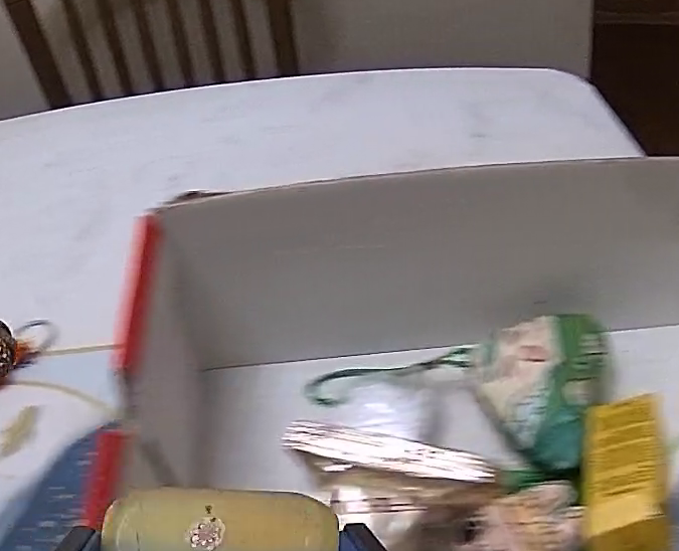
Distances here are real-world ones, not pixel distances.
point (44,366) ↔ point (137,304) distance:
16.0 cm.
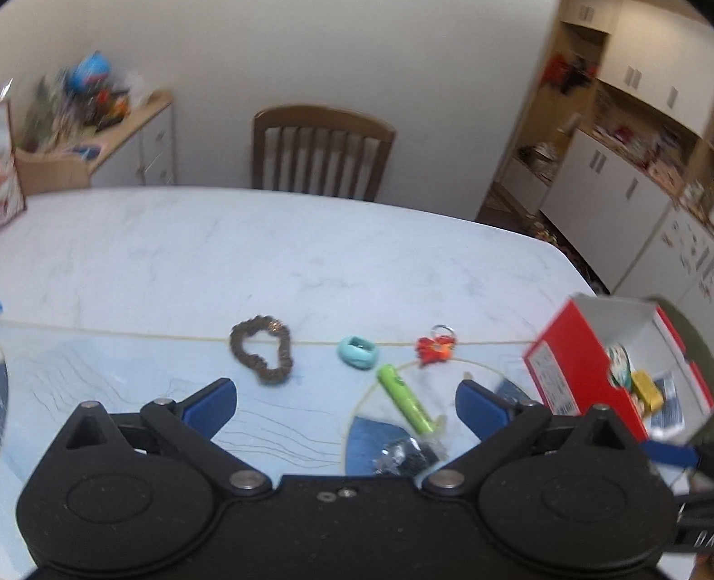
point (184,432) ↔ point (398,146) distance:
126.8 cm.
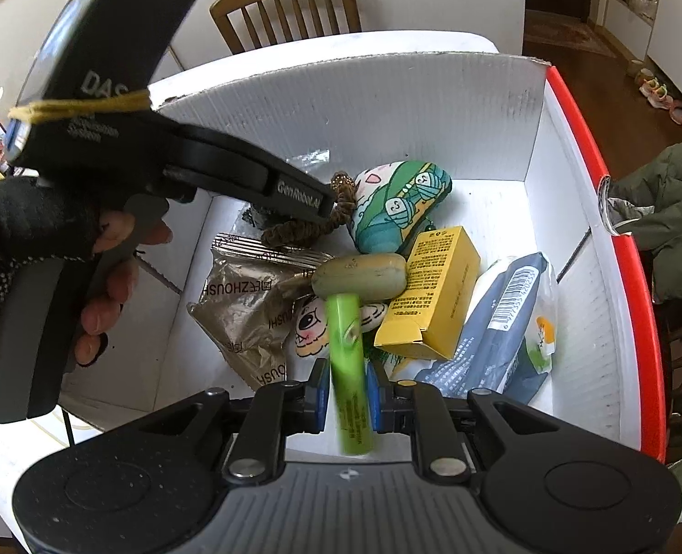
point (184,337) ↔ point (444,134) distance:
24.0 cm.
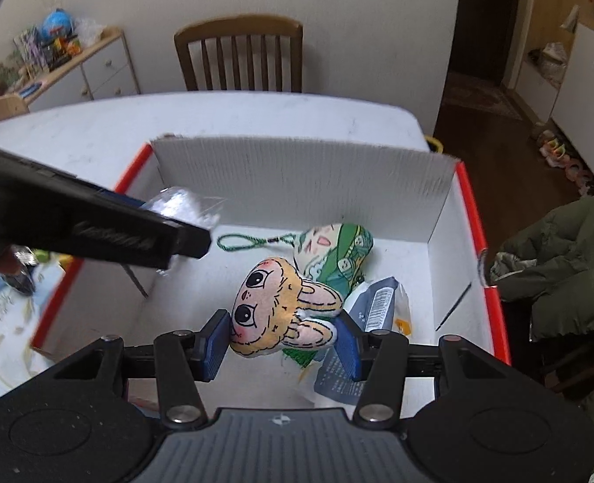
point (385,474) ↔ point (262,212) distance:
29.6 cm.
